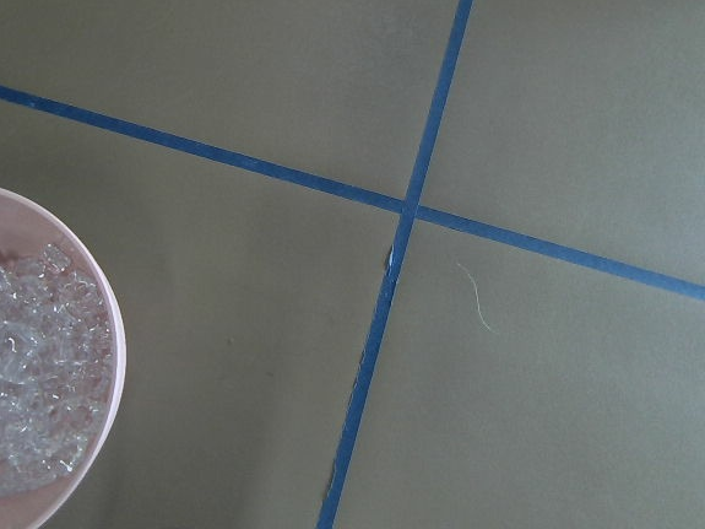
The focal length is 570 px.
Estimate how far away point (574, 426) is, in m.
0.384
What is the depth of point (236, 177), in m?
0.411
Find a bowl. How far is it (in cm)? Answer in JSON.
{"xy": [20, 227], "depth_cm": 33.9}
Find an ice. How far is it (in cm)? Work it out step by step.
Location: (16, 335)
Endpoints: (16, 259), (16, 492)
Span in the image = 492 - 259 = 233 px
Real span ≈ 14.0 cm
Depth = focal length · real span / span in the image = 570 · 14.0 / 233 = 34.2 cm
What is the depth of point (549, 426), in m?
0.384
